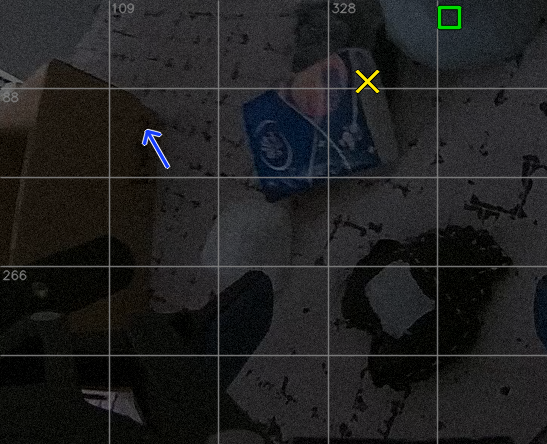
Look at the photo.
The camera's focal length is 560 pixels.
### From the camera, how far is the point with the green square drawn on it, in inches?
Approx. 7.6 in.

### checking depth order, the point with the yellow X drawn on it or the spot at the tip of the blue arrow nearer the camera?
The point with the yellow X drawn on it.

